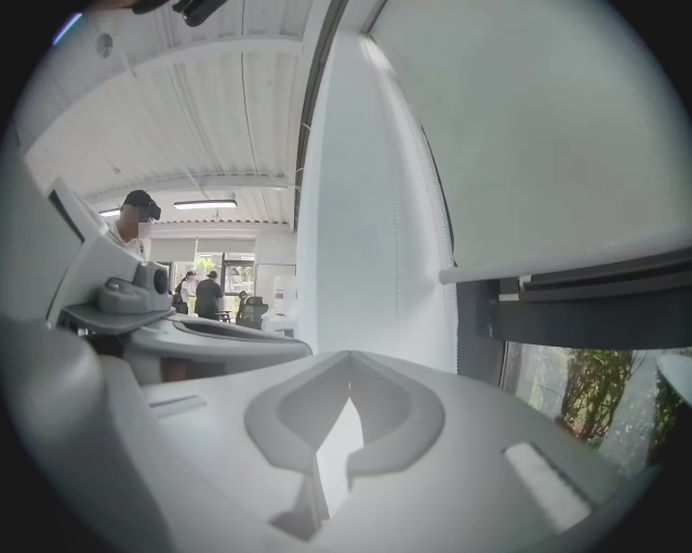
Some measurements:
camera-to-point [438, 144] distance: 21.2 cm
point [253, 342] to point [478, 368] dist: 34.0 cm
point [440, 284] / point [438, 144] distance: 23.8 cm
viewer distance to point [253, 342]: 7.2 cm
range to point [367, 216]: 20.2 cm
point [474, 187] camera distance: 16.8 cm
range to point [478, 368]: 21.6 cm
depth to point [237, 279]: 372.8 cm
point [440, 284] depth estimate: 22.8 cm
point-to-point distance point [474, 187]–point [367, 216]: 15.2 cm
